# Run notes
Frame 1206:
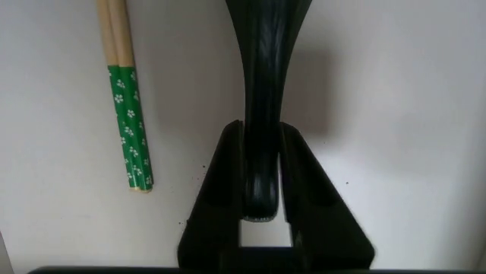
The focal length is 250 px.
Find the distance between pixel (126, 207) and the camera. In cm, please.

16.8 cm

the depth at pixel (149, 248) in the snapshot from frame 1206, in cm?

17.9 cm

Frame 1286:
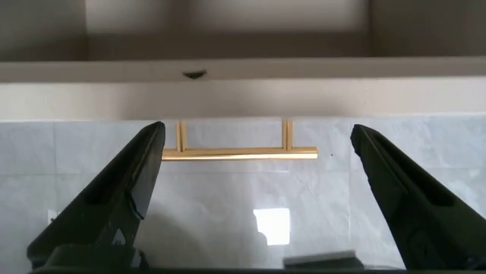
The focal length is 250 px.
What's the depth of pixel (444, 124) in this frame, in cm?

69.9 cm

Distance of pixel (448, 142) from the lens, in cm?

70.2 cm

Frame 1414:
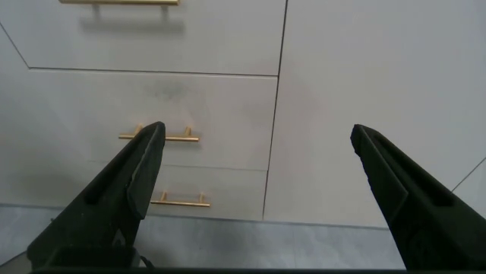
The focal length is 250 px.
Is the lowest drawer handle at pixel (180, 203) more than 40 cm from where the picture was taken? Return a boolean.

True

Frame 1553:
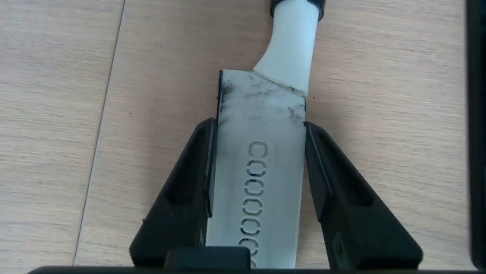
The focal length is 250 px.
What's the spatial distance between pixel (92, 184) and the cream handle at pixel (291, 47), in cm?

13.1 cm

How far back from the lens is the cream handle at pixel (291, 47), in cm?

13.0 cm

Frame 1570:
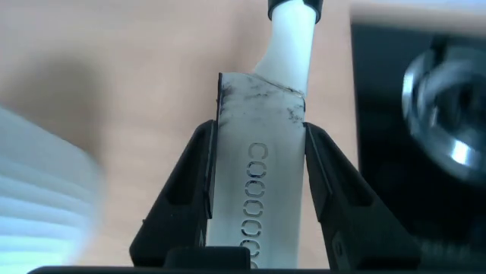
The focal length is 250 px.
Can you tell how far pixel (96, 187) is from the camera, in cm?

32.1 cm

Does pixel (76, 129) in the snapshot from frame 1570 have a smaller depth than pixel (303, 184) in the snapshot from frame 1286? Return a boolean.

True

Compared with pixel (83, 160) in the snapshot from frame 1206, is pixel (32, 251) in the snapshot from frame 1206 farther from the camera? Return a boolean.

True

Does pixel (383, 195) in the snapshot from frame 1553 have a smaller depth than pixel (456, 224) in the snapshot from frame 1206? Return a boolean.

True

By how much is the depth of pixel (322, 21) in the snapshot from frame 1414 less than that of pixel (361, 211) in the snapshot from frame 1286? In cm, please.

35.9 cm

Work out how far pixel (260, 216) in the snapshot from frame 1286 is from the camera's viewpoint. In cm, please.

66.8 cm

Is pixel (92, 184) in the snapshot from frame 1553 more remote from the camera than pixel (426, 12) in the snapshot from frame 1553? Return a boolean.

False

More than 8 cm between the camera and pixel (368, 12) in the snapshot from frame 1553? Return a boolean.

True

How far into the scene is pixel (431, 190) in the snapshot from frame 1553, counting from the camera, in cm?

14.1 cm

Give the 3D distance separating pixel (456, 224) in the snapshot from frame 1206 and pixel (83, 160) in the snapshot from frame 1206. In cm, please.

24.6 cm

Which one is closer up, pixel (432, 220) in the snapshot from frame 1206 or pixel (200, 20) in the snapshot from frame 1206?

Pixel (200, 20) in the snapshot from frame 1206

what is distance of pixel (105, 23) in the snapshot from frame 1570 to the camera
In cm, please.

48.8 cm

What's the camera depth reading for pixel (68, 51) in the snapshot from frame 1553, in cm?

14.6 cm

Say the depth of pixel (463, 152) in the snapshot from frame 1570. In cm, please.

35.6 cm

